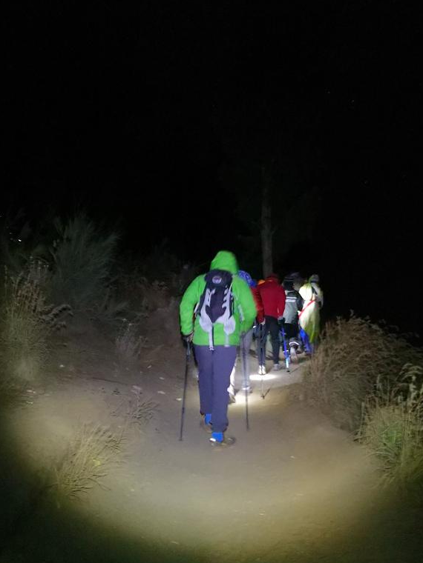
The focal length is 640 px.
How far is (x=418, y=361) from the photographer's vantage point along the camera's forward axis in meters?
8.41

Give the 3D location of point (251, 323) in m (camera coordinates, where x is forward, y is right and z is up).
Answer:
(7.10, 0.44, -0.47)

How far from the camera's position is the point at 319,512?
524 centimetres

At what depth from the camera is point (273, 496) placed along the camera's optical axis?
570cm

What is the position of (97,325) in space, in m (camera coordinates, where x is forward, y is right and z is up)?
(10.61, -1.90, -0.74)

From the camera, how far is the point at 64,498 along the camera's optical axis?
4.95 meters

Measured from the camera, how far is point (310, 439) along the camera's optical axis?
7130 millimetres

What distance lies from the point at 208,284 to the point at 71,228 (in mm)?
4632

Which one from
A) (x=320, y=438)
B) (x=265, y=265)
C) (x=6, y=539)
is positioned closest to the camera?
(x=6, y=539)

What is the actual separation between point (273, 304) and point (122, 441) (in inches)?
230

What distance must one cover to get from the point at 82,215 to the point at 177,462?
19.4 feet

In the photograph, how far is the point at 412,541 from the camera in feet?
14.5

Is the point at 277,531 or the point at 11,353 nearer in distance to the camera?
the point at 277,531

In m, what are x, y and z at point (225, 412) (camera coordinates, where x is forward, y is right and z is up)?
(7.05, 0.15, -1.45)

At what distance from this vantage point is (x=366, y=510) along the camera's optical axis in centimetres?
503

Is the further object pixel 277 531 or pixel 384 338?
pixel 384 338

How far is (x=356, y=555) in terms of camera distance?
4.41 meters

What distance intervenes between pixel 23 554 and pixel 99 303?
6931 millimetres

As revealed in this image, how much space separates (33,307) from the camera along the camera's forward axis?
7.70 m

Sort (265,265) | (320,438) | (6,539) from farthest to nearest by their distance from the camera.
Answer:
(265,265)
(320,438)
(6,539)

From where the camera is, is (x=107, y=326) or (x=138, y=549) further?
(x=107, y=326)

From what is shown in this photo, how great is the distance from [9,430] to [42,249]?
4.88 metres

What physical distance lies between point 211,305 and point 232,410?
8.31ft
